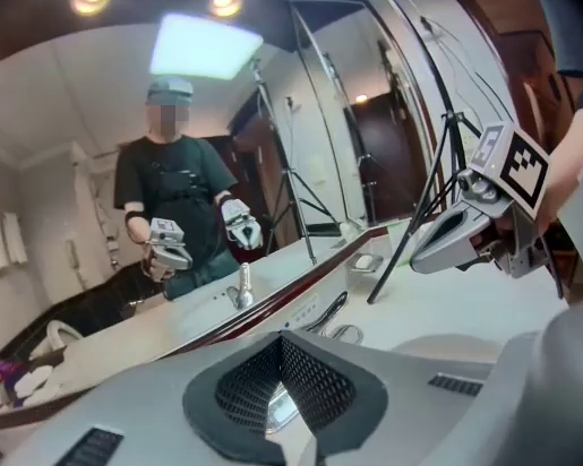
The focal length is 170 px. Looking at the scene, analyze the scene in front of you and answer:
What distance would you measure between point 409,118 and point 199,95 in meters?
1.80

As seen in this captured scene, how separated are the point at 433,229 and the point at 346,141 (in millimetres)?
803

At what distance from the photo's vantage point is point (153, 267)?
13.83 inches

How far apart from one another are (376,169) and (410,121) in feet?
0.97

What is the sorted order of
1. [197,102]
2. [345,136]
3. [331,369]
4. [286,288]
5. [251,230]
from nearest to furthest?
[331,369]
[286,288]
[251,230]
[345,136]
[197,102]

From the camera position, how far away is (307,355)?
3.19 inches

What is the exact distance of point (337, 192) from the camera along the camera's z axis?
951 millimetres

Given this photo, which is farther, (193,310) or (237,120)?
(237,120)

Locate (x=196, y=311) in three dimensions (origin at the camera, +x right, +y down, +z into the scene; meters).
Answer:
(-0.353, 0.292, 0.540)

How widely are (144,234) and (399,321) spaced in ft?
2.67

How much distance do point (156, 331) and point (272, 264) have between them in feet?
1.93

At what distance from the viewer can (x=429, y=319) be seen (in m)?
0.29

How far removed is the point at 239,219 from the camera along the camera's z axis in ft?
1.92

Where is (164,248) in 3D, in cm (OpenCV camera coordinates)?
(-32.4, 3.5, 37.0)

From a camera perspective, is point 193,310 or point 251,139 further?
point 251,139

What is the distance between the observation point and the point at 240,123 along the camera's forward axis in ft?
5.16

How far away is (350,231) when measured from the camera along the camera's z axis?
824mm

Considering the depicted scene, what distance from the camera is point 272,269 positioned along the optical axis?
77.9 centimetres

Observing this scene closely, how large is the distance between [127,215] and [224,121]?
1523 millimetres

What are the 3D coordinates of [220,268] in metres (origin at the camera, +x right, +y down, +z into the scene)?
(-0.360, 0.179, 0.803)

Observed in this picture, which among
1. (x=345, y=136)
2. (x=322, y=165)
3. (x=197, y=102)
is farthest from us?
(x=197, y=102)

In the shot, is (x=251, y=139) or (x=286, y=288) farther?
(x=251, y=139)

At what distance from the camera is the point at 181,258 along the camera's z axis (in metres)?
0.36
